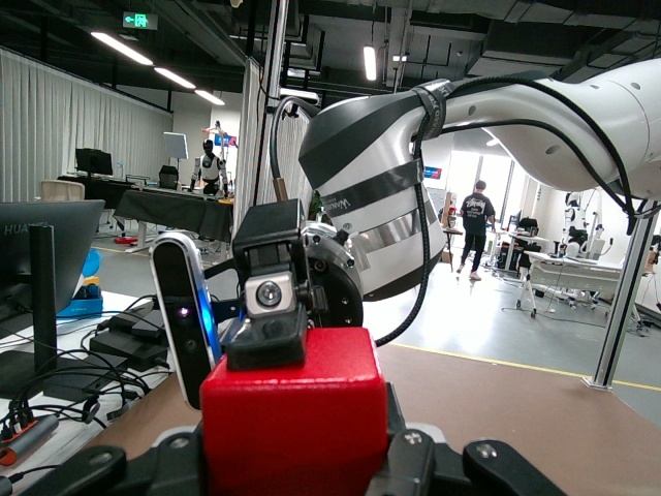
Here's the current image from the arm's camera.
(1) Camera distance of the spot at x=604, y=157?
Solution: 38.7 cm
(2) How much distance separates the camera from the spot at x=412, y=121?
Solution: 35.2 cm
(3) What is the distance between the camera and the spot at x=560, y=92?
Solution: 38.3 cm
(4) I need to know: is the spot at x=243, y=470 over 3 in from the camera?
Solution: Yes
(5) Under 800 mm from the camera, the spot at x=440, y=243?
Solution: Yes
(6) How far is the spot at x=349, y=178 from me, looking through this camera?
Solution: 34.8 cm
